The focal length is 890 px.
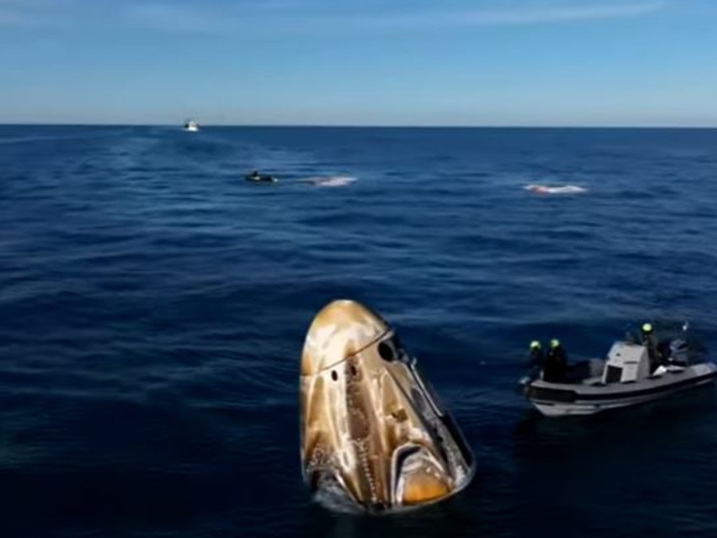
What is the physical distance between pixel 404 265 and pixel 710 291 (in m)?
25.9

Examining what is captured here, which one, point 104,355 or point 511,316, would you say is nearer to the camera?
point 104,355

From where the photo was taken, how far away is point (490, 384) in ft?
153

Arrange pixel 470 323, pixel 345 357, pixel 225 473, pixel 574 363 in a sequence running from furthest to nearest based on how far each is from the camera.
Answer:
pixel 470 323 → pixel 574 363 → pixel 225 473 → pixel 345 357

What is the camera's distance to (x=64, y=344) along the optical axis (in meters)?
52.9

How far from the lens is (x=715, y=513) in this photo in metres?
32.6

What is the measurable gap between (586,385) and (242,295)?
3178 centimetres

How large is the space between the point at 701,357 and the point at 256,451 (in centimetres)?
2476

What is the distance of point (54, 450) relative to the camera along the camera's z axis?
37.5m

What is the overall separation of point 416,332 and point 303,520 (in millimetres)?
26037

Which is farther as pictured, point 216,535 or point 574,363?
point 574,363

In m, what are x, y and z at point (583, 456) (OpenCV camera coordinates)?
(9.75, 8.12, 38.12)

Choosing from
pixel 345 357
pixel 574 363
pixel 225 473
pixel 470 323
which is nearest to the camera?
pixel 345 357

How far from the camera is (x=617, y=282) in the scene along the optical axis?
235 feet

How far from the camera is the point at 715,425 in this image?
41079 millimetres

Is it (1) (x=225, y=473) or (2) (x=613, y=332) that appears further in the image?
(2) (x=613, y=332)

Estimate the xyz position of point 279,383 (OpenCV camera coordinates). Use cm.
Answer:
(-409, 598, 4634)

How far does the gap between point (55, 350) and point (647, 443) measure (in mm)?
32946

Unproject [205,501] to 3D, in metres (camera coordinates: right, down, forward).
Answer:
(-5.72, 8.67, 33.32)

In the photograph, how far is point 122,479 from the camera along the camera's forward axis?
3505cm

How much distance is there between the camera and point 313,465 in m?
30.2

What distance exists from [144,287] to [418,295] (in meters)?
21.0

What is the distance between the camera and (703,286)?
70259 millimetres
